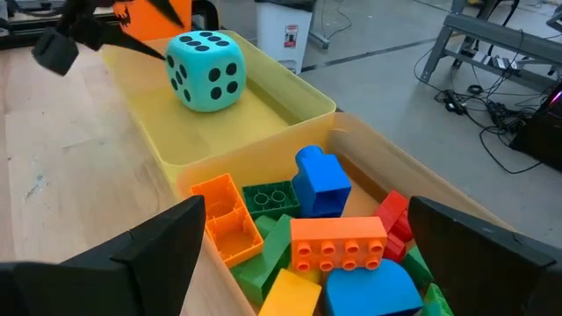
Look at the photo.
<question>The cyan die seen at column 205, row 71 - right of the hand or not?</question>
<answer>Nope.</answer>
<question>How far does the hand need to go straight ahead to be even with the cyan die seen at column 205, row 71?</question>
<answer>Around 0.257 m to go.</answer>
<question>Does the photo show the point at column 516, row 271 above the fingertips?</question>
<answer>Nope.</answer>
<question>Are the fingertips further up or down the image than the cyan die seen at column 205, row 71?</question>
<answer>The fingertips are further down in the image.</answer>
